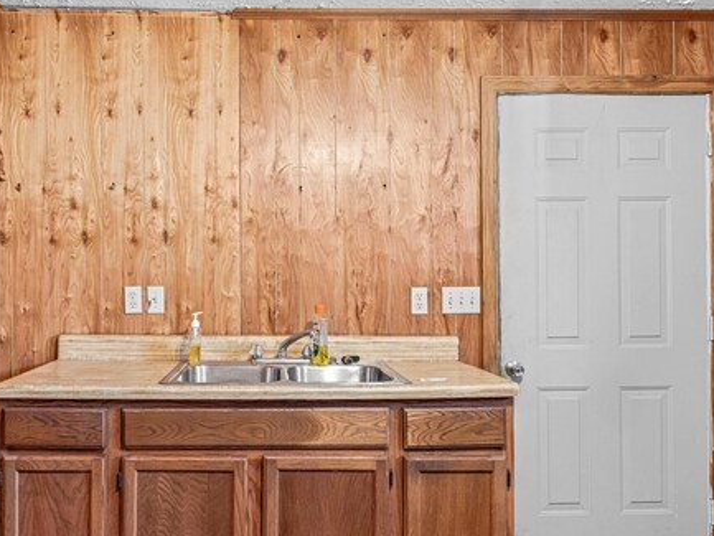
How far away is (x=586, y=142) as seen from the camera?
2.90 metres

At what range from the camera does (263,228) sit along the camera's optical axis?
277 centimetres

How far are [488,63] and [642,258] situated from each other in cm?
105

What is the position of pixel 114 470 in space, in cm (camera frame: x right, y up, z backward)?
(-77, -65, -204)

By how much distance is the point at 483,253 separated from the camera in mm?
2850

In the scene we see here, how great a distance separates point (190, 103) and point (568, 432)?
2102 millimetres

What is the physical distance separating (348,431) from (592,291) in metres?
1.35

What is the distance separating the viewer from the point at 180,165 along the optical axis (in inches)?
107

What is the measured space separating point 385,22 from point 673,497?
2.33m

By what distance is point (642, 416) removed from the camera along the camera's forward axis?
290 cm

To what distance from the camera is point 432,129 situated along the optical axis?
2.85 m

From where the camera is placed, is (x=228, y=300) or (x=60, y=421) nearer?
(x=60, y=421)

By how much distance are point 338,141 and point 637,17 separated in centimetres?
136

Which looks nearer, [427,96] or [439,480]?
[439,480]

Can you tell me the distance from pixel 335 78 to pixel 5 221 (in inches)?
59.1

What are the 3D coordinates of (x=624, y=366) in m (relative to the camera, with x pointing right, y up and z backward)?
(1.11, -0.42, -2.90)

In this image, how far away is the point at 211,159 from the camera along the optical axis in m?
2.74

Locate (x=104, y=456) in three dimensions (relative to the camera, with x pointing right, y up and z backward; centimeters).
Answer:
(-80, -60, -204)

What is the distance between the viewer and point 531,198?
9.44ft

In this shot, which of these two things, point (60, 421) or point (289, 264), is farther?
point (289, 264)

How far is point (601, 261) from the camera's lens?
290 cm
